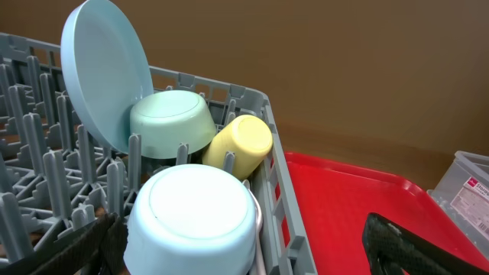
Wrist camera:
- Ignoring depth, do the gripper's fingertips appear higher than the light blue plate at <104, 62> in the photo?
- No.
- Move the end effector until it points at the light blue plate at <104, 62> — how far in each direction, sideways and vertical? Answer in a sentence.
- Move the gripper 6.8 inches left and 0.9 inches up.
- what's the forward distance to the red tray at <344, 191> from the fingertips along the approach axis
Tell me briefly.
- 10.4 inches ahead.
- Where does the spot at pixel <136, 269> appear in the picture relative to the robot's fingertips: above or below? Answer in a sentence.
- In the picture, the spot at pixel <136, 269> is below the robot's fingertips.
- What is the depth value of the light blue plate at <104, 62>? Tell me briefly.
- Estimated at 11.9 inches.
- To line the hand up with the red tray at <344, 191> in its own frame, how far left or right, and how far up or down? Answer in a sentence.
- To center the red tray at <344, 191> on the tool axis, the gripper moves 6.6 inches right and 7.6 inches down.
